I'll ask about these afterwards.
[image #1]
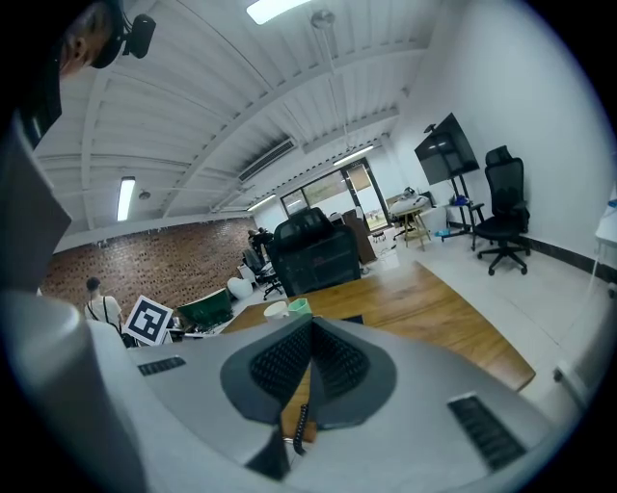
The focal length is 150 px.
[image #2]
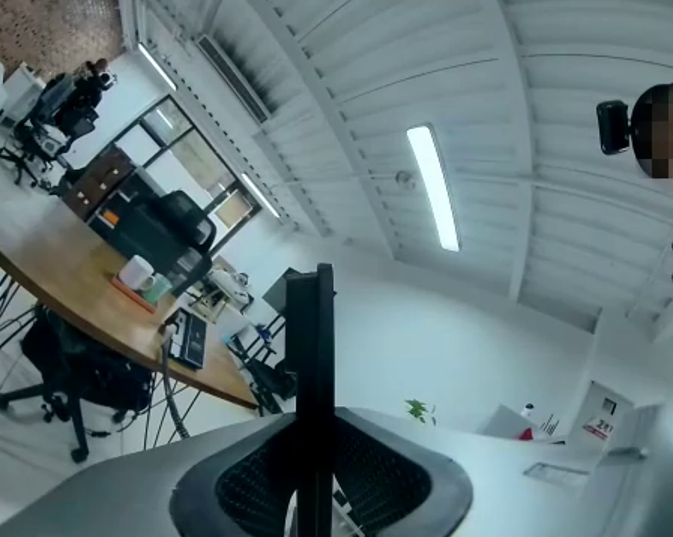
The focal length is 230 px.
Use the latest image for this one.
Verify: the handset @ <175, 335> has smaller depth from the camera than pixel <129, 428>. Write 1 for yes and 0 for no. 1
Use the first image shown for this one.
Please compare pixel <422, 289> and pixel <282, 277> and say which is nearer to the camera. It looks like pixel <422, 289> is nearer.
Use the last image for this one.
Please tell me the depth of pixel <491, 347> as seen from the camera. Estimated at 1844 millimetres.
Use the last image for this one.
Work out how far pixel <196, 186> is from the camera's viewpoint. It's 3566 millimetres away.
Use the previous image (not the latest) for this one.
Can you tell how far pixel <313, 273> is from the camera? Roughly 742 millimetres.
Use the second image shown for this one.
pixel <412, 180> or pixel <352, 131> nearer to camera Pixel <412, 180> sits closer.
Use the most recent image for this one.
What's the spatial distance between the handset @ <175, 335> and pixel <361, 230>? Straight line: 3205 millimetres.
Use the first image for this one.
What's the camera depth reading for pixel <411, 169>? The camera is 2812 millimetres from pixel <411, 169>.
